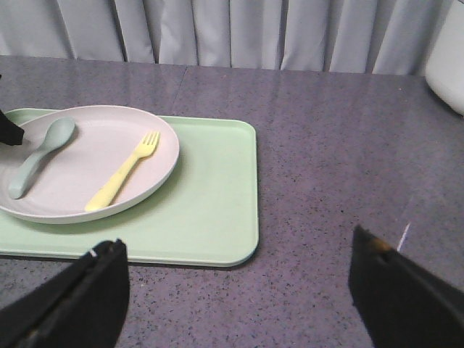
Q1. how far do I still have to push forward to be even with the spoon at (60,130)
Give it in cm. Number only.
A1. 37.5

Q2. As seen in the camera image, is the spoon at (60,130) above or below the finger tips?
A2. Above

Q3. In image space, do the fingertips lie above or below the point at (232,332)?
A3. Above

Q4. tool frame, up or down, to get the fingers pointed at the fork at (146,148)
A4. down

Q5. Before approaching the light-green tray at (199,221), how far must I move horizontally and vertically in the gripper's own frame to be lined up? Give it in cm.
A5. left 3.8 / down 12.1

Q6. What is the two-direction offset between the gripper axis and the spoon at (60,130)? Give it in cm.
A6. left 23.6 / down 5.6

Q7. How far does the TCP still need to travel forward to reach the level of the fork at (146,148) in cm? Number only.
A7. 36.1

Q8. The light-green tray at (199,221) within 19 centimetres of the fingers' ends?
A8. No

